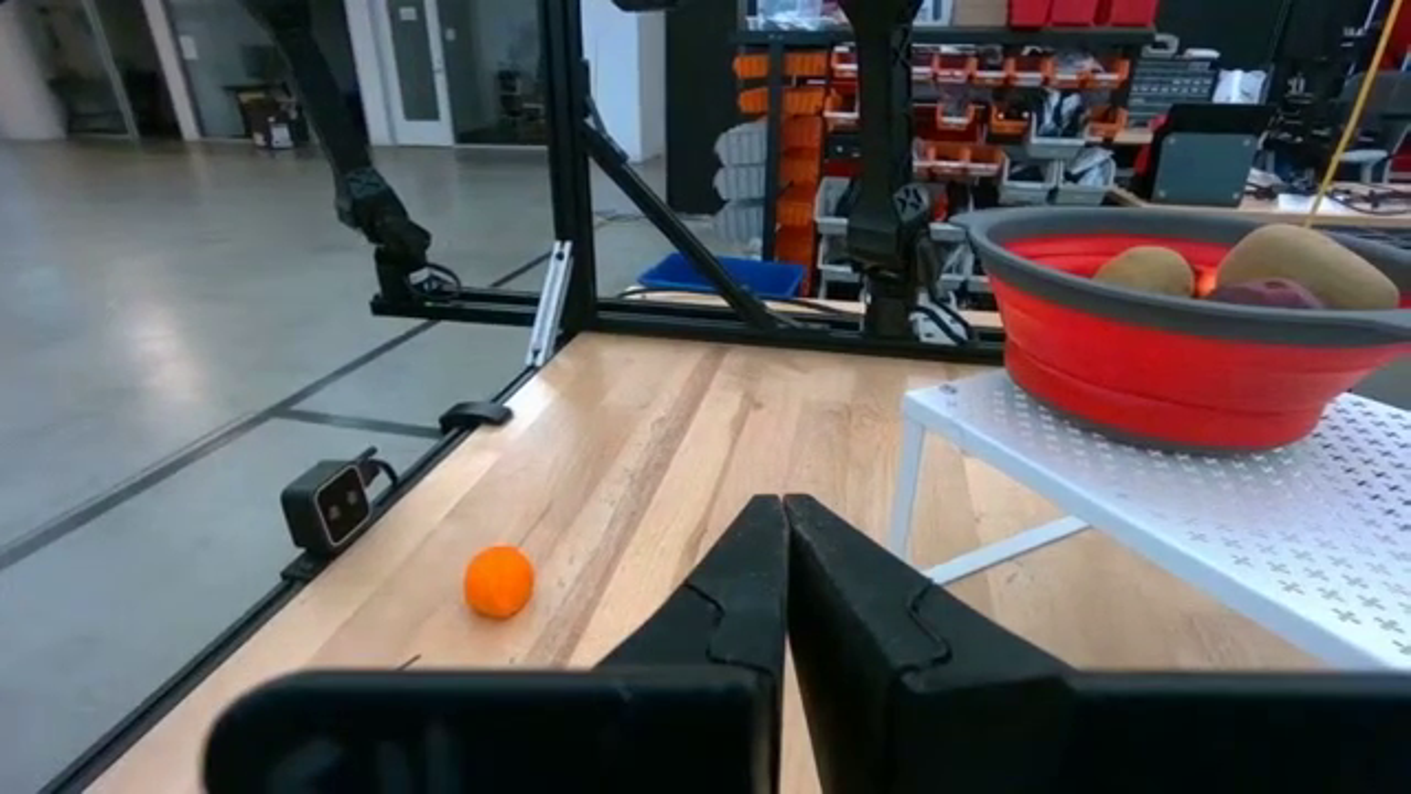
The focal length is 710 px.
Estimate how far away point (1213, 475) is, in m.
0.305
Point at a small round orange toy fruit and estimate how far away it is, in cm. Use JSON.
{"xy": [501, 570], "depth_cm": 41.8}
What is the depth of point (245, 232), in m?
4.482
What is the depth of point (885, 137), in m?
0.688
